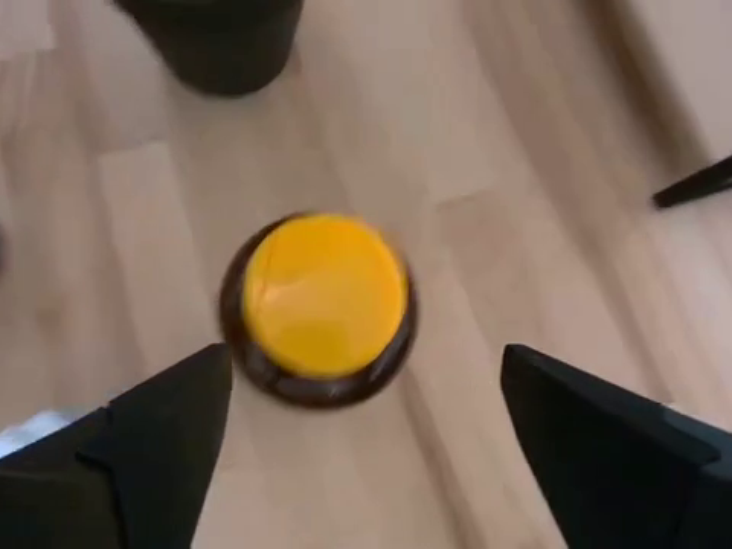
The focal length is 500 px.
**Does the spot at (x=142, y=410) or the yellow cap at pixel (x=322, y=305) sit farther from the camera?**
the yellow cap at pixel (x=322, y=305)

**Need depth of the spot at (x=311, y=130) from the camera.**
29.9 centimetres

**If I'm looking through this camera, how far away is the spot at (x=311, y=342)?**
13.9 centimetres

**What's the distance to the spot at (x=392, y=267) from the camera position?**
14.6 centimetres

